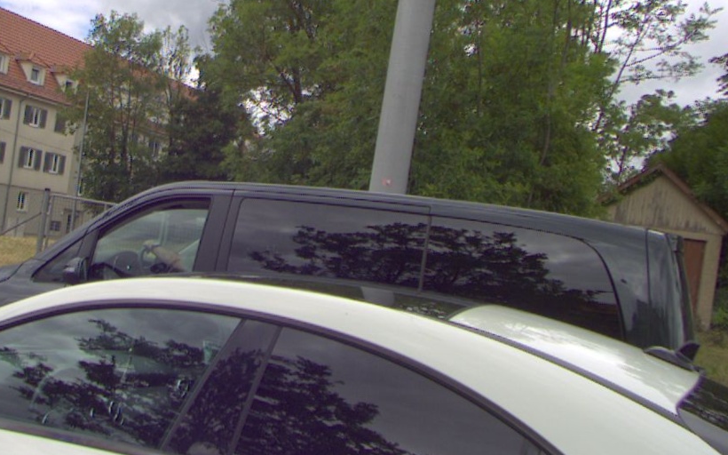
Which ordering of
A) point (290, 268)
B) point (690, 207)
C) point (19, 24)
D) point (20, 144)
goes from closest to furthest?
point (290, 268), point (690, 207), point (20, 144), point (19, 24)

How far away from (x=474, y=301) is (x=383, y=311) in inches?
12.0

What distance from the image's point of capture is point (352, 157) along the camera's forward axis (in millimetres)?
11310

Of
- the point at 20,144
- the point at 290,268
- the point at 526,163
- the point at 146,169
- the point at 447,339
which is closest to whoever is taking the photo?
the point at 447,339

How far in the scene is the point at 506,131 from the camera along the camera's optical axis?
41.6 ft

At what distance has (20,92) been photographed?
5571 centimetres

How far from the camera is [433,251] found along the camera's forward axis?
469 cm

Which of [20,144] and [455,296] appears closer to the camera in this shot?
[455,296]

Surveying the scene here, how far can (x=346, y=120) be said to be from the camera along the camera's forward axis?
11.7 m

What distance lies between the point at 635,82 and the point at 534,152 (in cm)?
1132

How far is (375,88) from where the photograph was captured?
1083 centimetres

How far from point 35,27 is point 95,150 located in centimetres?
2562

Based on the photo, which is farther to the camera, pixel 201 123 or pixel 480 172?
pixel 201 123

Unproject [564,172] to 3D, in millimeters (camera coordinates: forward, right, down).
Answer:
(12435, 2542, -693)

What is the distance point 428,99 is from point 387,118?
154 cm

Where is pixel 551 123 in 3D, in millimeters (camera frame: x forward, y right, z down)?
(12840, 2464, -1367)

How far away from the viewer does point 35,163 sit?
193 feet

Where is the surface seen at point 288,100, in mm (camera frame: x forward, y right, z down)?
(28883, -2544, -4000)

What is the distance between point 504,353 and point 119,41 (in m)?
43.0

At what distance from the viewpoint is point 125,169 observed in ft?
137

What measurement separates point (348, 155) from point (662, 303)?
7941mm

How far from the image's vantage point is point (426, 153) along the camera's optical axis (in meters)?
10.9
